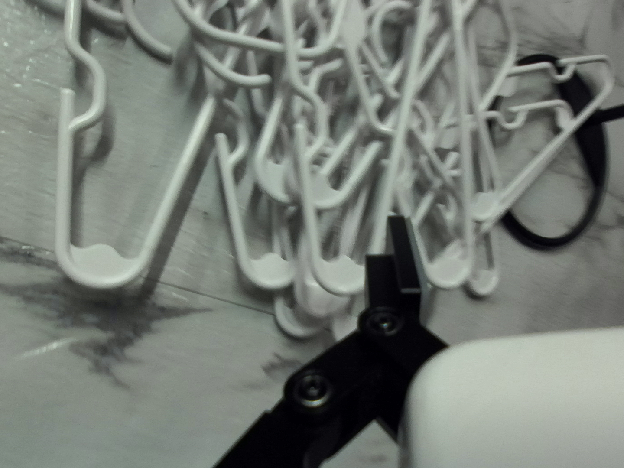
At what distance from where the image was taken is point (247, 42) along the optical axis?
0.199 metres

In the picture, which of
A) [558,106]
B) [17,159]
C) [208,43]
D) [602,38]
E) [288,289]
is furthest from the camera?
[602,38]

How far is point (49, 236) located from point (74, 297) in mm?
25

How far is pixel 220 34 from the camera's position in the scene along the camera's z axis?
19.5cm

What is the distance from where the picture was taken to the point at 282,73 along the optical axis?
0.213 m

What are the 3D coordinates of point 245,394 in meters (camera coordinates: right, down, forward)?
(-0.031, 0.076, 0.220)

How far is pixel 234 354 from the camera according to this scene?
217 millimetres

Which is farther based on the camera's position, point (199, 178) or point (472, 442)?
point (199, 178)

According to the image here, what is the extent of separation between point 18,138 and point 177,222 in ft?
0.207

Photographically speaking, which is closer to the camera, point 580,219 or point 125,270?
point 125,270

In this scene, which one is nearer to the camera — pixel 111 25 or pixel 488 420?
pixel 488 420

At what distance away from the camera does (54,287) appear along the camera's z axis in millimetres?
183

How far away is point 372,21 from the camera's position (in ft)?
0.787

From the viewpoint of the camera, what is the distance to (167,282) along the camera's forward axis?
7.94 inches

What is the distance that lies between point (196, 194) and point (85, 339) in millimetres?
73

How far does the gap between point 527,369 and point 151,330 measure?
166 mm

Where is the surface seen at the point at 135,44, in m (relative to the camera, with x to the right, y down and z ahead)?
(-0.071, -0.076, 0.192)

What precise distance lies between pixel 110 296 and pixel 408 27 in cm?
20.7

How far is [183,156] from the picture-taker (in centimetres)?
20.0

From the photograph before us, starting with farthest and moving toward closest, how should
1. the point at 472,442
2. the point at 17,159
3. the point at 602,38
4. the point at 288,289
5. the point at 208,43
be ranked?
the point at 602,38 → the point at 288,289 → the point at 208,43 → the point at 17,159 → the point at 472,442

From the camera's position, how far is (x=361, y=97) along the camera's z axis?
0.764 feet

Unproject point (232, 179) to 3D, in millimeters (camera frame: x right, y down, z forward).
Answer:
(-35, -25, 210)

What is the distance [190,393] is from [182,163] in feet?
0.331
